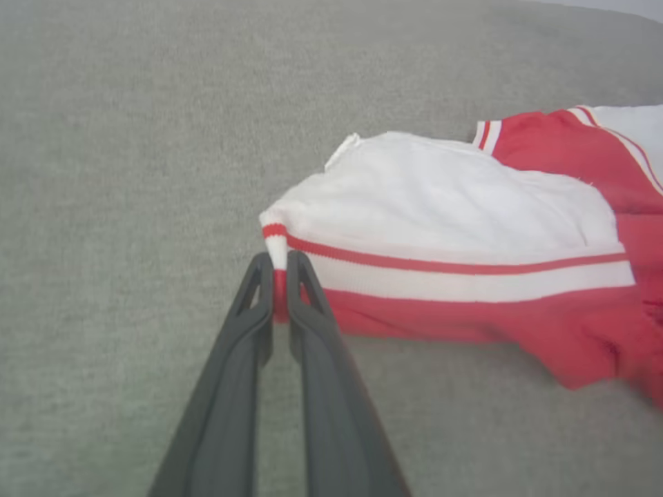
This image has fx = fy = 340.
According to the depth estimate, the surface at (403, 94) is 24.0 cm from the camera.
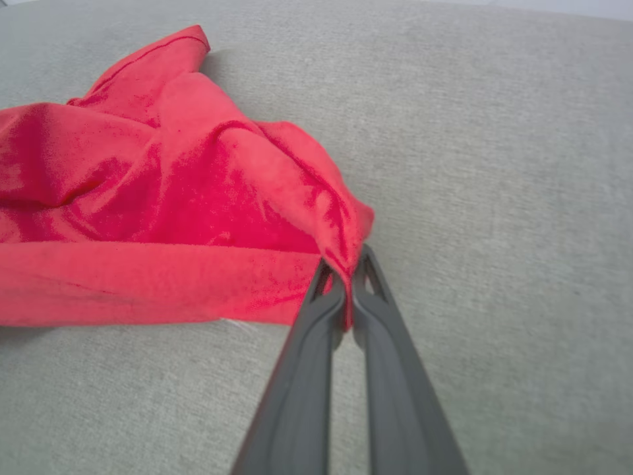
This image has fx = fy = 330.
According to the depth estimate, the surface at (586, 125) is 18.8 cm from the camera.
